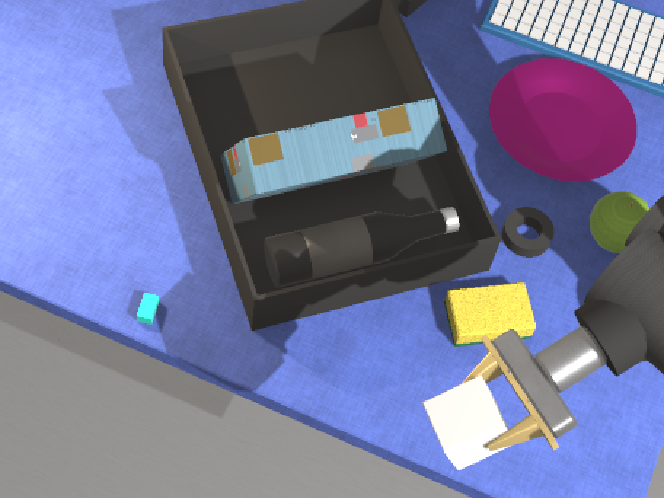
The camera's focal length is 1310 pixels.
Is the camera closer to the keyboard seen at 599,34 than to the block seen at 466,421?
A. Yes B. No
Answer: B
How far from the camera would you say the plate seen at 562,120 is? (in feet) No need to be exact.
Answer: 6 feet
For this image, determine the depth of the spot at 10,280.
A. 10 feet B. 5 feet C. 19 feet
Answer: B
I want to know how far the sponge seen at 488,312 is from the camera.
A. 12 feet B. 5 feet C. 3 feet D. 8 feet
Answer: B
